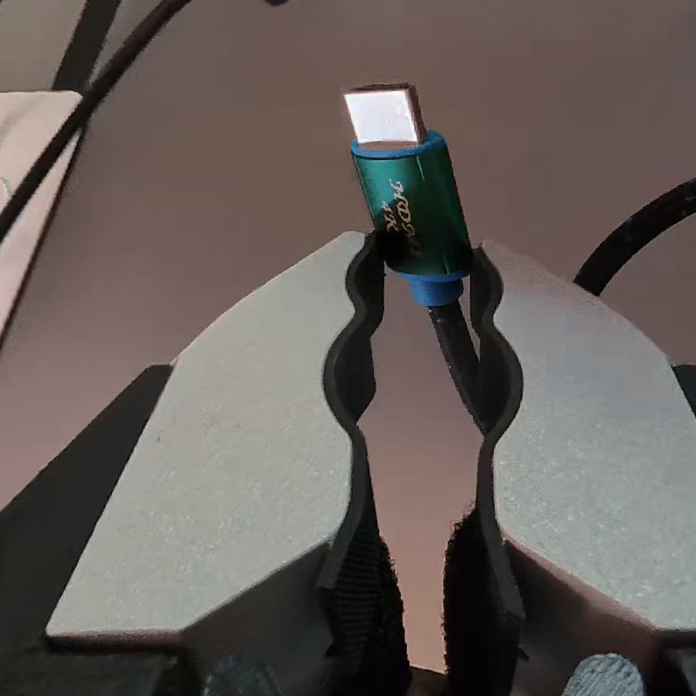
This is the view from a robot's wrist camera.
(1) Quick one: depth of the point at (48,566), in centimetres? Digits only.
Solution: 7.5
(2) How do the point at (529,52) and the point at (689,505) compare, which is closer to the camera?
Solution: point at (689,505)
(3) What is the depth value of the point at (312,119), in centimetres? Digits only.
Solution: 36.4
